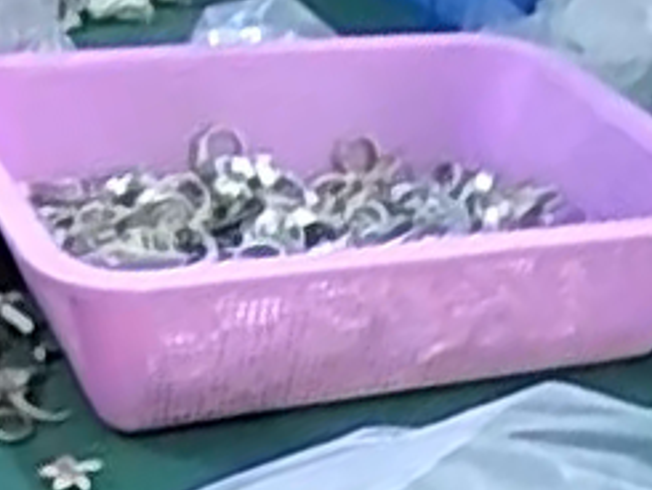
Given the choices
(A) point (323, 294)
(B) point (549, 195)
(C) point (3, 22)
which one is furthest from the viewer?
(C) point (3, 22)

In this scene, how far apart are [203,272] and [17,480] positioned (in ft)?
0.314

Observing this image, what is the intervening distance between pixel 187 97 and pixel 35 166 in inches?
2.93

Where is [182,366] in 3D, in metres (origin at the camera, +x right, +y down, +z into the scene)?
(-0.051, 0.043, 0.575)

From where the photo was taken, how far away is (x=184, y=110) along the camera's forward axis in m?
0.734

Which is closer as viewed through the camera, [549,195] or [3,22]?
[549,195]

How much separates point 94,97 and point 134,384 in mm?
178

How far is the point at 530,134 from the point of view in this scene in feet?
2.645

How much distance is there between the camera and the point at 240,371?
58.9 cm

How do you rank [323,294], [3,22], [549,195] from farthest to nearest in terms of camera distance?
[3,22] → [549,195] → [323,294]

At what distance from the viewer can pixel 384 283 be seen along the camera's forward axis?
0.596m

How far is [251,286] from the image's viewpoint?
559 millimetres

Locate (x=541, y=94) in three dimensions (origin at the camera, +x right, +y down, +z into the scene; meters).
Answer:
(0.106, -0.074, 0.795)

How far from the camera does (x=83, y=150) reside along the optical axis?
72.0 centimetres

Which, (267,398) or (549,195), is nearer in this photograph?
(267,398)

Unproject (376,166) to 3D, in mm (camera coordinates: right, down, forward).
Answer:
(25, -38, 786)

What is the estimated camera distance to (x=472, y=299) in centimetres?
62.3

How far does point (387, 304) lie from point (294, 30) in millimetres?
231

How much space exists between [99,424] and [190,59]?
0.214 meters

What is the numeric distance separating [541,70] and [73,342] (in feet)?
1.050

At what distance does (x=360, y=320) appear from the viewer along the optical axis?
60.5 centimetres

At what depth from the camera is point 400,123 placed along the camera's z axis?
0.781m
